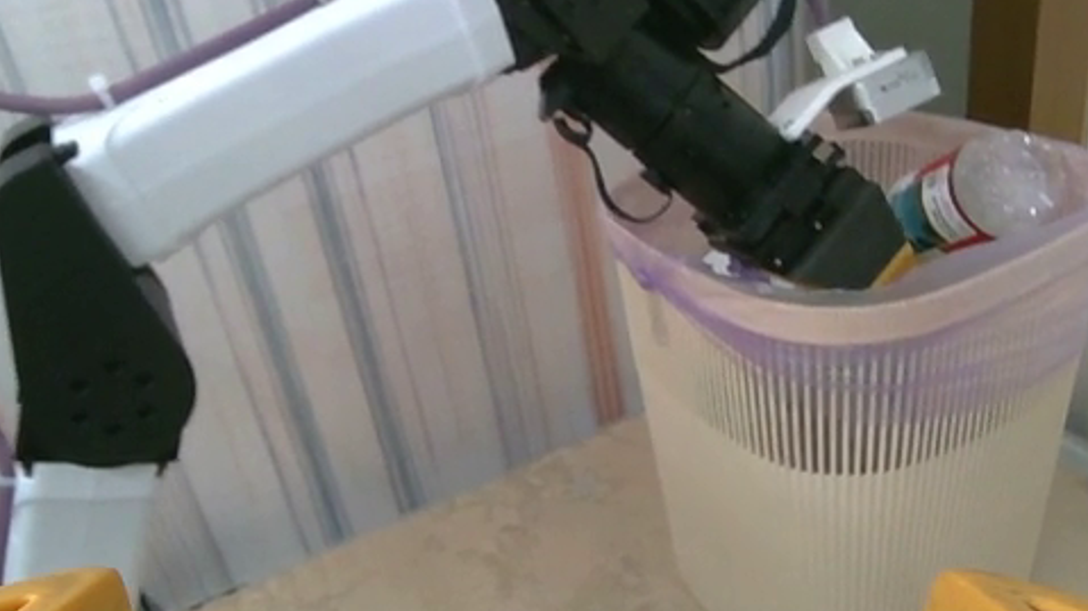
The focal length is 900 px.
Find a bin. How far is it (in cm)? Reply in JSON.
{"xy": [857, 441], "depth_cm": 44.5}
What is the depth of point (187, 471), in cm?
76.4
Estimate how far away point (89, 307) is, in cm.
33.4
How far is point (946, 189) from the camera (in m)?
0.519
